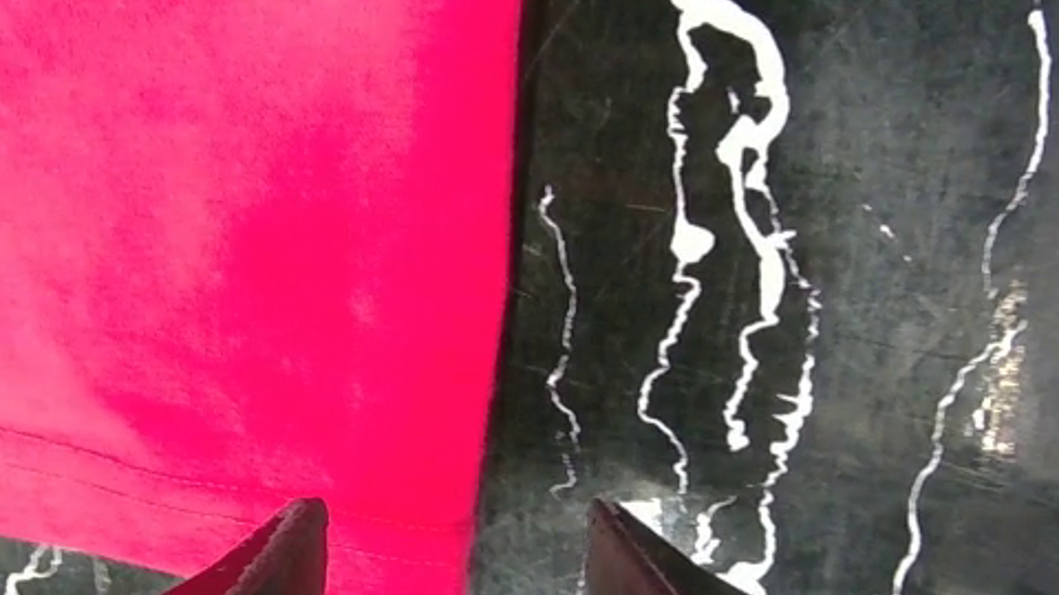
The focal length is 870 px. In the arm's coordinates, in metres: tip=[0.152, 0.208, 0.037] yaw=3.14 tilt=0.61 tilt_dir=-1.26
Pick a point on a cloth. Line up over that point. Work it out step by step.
Cloth: pixel (131, 164)
Where the gripper would land: (471, 484)
Gap right in the image ≈ -0.059 m
Gap up in the image ≈ 0.060 m
Image right, in the arm's axes = (cos(yaw), sin(yaw)) = (cos(3.14), sin(3.14)) = (-1.000, 0.002)
Image up, in the arm's axes = (-sin(yaw), cos(yaw)) = (-0.002, -1.000)
Move = gap right × image right + gap up × image up = -0.059 × (-1.000, 0.002) + 0.060 × (-0.002, -1.000) = (0.059, -0.060) m
Goal = tip + move = (0.152, 0.208) + (0.059, -0.060) = (0.211, 0.148) m
Length of the move = √(0.059² + (-0.060)²) = 0.084 m
Lined up to begin with (within 0.02 m)? 0.084 ≥ 0.02, so no
